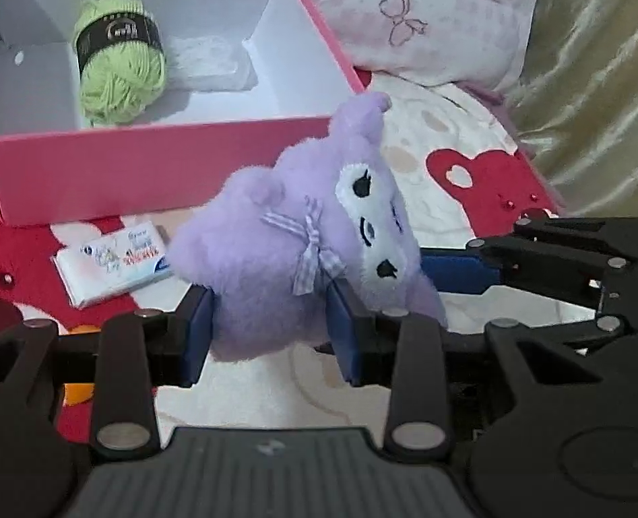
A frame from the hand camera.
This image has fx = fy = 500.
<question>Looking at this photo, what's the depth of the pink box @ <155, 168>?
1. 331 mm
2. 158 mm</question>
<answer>1</answer>
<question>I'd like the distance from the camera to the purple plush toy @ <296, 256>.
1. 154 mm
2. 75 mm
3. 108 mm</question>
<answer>1</answer>
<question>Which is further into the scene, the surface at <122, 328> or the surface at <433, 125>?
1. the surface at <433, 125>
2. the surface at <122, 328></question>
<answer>1</answer>
